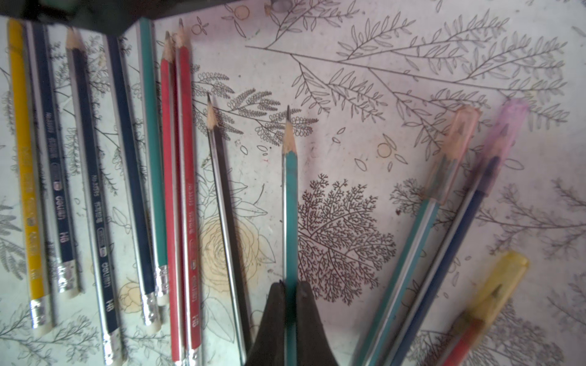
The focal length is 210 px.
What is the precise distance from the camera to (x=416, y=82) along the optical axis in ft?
0.360

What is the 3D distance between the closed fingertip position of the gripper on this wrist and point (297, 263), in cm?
1.5

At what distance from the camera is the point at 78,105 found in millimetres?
115

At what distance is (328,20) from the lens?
11.4 cm

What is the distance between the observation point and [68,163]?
0.121 m

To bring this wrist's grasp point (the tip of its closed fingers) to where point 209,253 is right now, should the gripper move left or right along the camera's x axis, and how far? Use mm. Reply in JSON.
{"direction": "left", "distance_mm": 45}

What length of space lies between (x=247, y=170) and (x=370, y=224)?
0.235 feet

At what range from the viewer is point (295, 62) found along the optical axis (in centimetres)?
11.4

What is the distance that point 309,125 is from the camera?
112 millimetres

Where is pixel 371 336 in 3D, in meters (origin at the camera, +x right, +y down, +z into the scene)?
(0.042, 0.075, 0.105)

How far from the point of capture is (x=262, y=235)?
11.2 cm

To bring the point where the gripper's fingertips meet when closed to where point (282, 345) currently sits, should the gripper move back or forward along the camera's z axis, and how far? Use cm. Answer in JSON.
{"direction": "back", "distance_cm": 3.2}

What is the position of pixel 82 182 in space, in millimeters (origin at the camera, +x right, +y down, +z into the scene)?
(-121, 2, 120)

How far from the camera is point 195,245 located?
11.1cm

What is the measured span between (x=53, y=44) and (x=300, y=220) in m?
0.177

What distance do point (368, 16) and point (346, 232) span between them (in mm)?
110

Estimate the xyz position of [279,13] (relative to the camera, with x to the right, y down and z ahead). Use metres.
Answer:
(-0.006, -0.087, 0.116)

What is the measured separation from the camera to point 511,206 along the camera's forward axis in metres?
0.104

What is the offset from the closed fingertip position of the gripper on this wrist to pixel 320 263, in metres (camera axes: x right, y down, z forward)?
(0.016, -0.009, 0.014)

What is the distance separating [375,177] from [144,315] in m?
0.139

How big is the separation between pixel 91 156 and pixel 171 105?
0.177ft

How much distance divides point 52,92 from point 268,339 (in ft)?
0.573
